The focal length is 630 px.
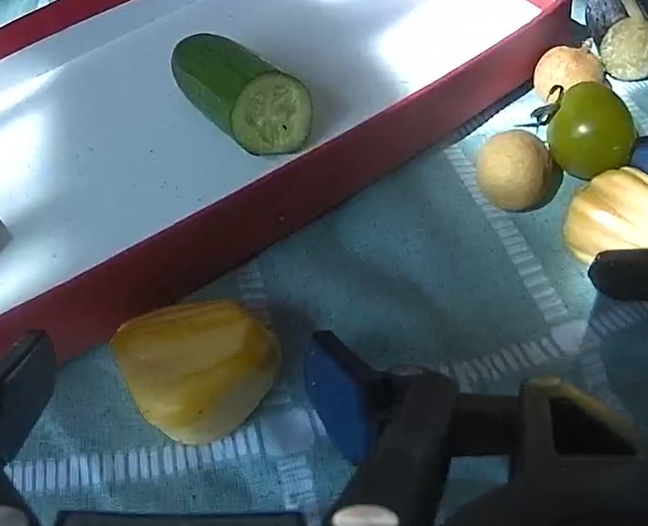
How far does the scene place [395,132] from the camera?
0.704 ft

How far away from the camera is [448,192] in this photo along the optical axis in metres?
0.225

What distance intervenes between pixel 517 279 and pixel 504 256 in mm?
10

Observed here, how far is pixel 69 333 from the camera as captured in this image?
176mm

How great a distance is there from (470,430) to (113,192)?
7.05 inches

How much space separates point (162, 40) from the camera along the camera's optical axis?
30.4 centimetres

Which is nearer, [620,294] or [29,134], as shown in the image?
[620,294]

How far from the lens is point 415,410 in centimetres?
9.3

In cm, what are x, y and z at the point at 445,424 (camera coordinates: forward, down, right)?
(9.1, 2.4, 1.9)

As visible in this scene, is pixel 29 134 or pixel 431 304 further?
pixel 29 134

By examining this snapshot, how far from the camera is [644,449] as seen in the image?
0.269 ft

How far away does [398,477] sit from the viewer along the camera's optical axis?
0.250ft

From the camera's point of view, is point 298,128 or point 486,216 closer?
point 486,216

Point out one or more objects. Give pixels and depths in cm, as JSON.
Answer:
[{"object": "tablecloth", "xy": [413, 262], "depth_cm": 20.5}]

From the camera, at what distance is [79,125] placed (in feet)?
0.859

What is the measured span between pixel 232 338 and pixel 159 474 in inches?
1.72

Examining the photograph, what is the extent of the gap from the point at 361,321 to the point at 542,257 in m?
0.065

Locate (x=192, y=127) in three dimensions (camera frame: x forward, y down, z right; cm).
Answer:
(25.4, -5.6, -5.4)
